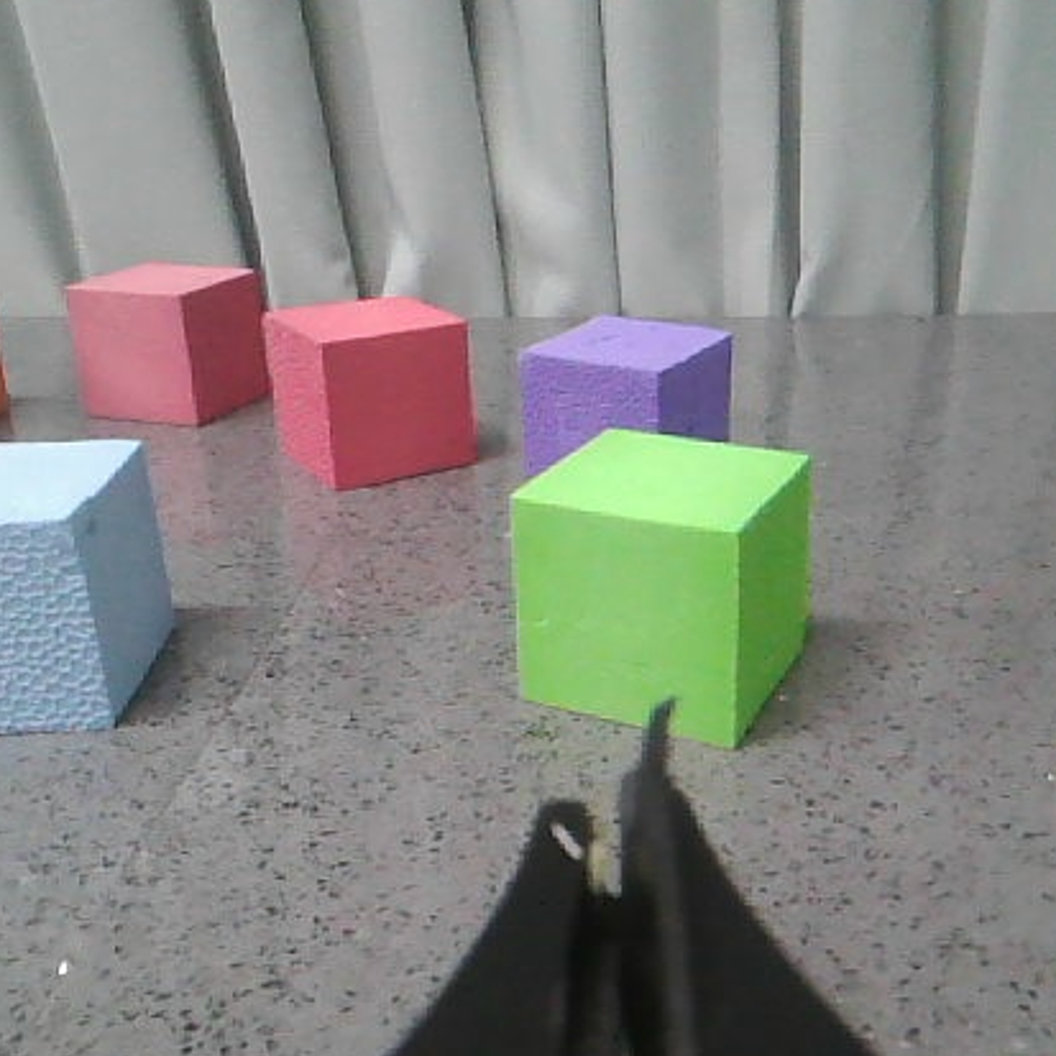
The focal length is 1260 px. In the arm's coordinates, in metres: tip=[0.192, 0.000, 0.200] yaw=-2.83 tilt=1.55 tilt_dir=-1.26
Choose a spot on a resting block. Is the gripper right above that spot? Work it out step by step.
Resting block: at (1, 566)
Going straight down, the gripper lands: below the picture
Offset right in the picture ≈ -0.153 m
Offset up in the picture ≈ 0.191 m
Picture right, in the arm's axes = (cos(yaw), sin(yaw)) = (cos(-2.83), sin(-2.83)) = (-0.952, -0.307)
Picture up, in the arm's axes = (-sin(yaw), cos(yaw)) = (0.307, -0.952)
Move = offset right * picture right + offset up * picture up = -0.153 * (-0.952, -0.307) + 0.191 * (0.307, -0.952) = (0.204, -0.135) m
Target = tip + move = (0.192, 0.000) + (0.204, -0.135) = (0.396, -0.135) m
Distance to move = sqrt(0.204^2 + (-0.135)^2) = 0.245 m
Lined up (within 0.02 m)? 0.245 >= 0.02, so no
